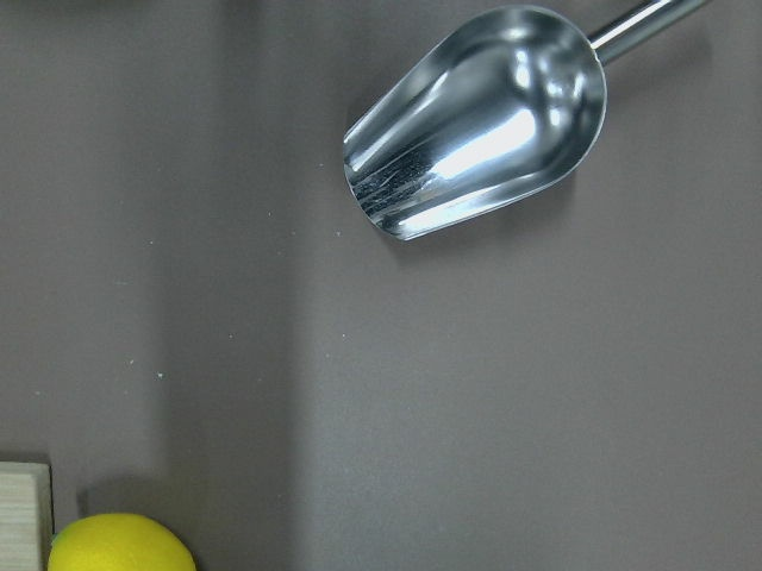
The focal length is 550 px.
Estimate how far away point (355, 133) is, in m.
0.320
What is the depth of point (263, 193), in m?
0.338
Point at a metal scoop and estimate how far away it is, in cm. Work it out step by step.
Location: (476, 124)
Endpoints: (458, 28), (583, 157)
Span in pixels = √((583 − 458)² + (157 − 28)²) = 180 px
Physical span ≈ 9.8 cm
Depth = focal length × physical span ÷ span in pixels = 550 × 9.8 ÷ 180 = 29.9 cm
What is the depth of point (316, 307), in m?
0.344
